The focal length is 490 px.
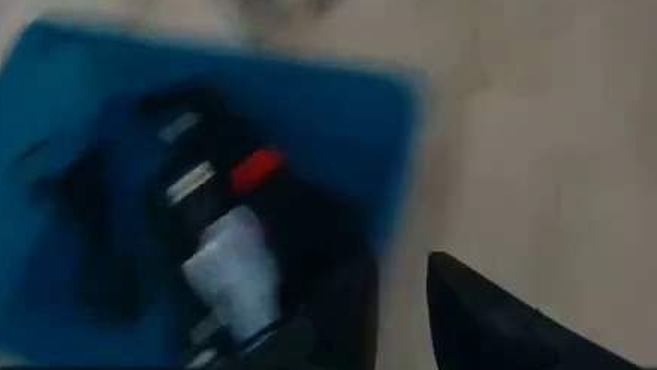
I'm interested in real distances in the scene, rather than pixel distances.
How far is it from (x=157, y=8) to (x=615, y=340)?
14.80 inches

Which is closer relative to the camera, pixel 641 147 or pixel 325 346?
pixel 325 346

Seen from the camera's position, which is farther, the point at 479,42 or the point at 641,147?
the point at 479,42

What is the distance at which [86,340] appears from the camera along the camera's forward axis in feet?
0.97

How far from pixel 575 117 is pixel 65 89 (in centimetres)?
32.4

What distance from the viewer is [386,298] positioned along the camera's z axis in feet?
0.87

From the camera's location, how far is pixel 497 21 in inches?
11.97

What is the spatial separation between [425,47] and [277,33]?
4.11 inches

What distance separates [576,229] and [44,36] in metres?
0.35

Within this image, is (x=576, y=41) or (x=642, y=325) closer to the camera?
(x=642, y=325)

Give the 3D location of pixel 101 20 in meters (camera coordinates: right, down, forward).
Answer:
(-0.175, -0.127, 0.388)

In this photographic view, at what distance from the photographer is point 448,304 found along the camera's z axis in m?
0.09

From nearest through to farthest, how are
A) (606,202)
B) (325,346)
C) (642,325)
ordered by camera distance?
(325,346) → (642,325) → (606,202)

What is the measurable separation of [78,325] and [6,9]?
28.2 cm

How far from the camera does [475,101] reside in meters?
0.29

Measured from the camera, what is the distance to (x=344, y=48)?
1.067 feet

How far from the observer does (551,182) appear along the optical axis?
0.26m

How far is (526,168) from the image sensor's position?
269mm

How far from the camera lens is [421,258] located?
10.50 inches

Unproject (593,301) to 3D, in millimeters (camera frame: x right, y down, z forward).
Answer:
(137, 60, 238)

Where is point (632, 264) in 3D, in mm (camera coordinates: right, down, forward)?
(158, 41, 239)

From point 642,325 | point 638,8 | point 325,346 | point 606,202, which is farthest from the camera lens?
point 638,8

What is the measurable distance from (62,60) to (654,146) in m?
0.37
